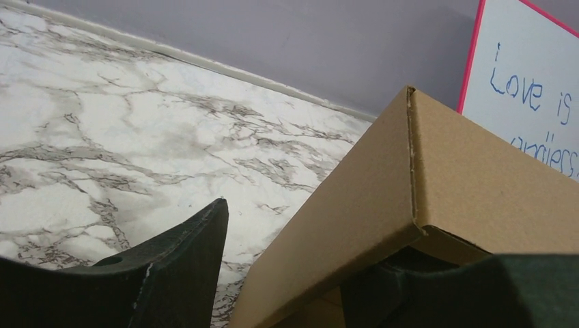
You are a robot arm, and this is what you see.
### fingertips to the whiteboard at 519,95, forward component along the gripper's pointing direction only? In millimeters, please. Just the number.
263

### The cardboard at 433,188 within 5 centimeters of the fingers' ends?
Nope.

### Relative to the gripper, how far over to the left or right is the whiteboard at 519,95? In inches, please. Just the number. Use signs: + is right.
13.2

